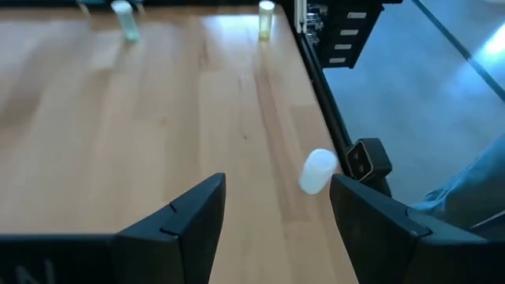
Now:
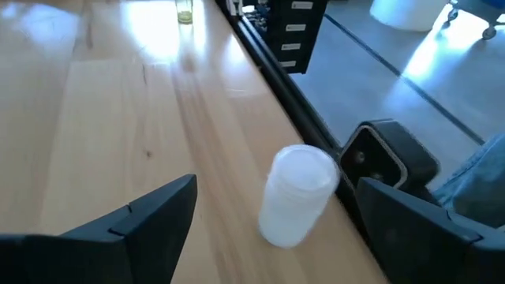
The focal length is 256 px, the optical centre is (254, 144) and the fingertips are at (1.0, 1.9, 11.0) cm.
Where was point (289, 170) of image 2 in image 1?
[314, 161]
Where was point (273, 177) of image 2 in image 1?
[307, 162]
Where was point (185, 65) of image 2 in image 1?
[264, 76]
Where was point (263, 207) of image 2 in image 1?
[302, 174]
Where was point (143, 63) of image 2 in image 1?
[239, 74]
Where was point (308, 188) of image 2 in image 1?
[322, 170]
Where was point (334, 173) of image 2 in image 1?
[335, 164]
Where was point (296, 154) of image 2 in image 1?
[319, 153]
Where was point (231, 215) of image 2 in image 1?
[286, 176]
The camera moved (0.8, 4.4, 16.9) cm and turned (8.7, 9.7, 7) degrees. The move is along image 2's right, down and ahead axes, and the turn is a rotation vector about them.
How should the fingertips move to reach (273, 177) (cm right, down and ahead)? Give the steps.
In image 1: (307, 162)
Lens distortion: small, but there's too little parallax to triangulate reliably
Estimated depth ≈ 12.8 cm
Right of the camera = (x - centre x) · depth / focal length = (273 - 254) · 12.8 / 256 = 1.0 cm
Down from the camera = (y - centre y) · depth / focal length = (177 - 144) · 12.8 / 256 = 1.7 cm
From the fingertips = (right, down, depth) - fingertips = (1.0, 1.7, 12.8) - (1.0, 1.9, 11.0) = (0.0, -0.2, 1.8) cm
Would the fingertips close on that exact spot? no
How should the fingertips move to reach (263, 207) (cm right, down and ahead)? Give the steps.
In image 1: (302, 174)
Lens distortion: small
Corrected for the turn = (302, 174) rotated by (-8.7, -9.7, -7) degrees = (265, 210)
Disparity in y = 210 - 207 = 3 px, too small to triangulate
Estimated depth ≈ 14.9 cm
Right of the camera = (x - centre x) · depth / focal length = (263 - 254) · 14.9 / 256 = 0.5 cm
Down from the camera = (y - centre y) · depth / focal length = (207 - 144) · 14.9 / 256 = 3.7 cm
From the fingertips = (right, down, depth) - fingertips = (0.5, 3.7, 14.9) - (1.0, 1.9, 11.0) = (-0.5, 1.8, 3.9) cm
Would the fingertips close on that exact spot? no
